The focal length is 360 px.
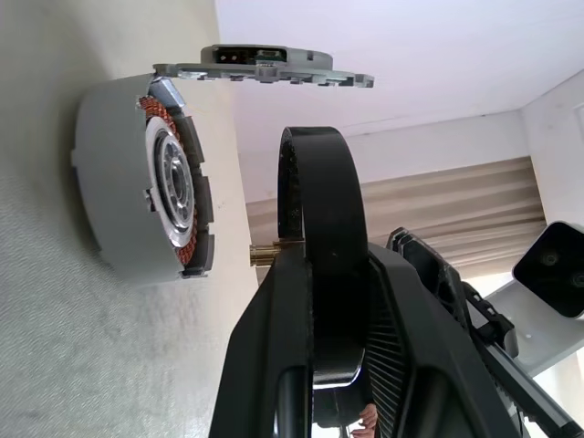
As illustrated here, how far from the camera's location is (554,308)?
183 mm

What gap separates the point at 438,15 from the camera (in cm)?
93.3

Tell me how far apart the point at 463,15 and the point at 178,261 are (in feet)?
3.646

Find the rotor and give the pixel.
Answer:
(318, 227)

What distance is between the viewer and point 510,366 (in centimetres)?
15.6

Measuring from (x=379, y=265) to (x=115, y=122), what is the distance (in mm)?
107

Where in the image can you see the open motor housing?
[136, 201]

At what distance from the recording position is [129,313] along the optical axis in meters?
0.164

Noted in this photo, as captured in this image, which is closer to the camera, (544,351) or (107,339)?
(107,339)

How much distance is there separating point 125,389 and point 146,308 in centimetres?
4.3

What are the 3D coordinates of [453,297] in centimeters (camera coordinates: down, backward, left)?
(3.2, -15.4, -6.8)

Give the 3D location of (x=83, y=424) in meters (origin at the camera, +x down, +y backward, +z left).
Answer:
(0.068, -0.119, 0.072)

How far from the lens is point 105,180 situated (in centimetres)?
12.4

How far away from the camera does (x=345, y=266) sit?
8.2cm

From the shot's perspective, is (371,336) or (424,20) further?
(424,20)

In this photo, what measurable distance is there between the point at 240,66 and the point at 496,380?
163 millimetres

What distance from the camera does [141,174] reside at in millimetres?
124

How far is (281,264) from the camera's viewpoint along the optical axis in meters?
0.080
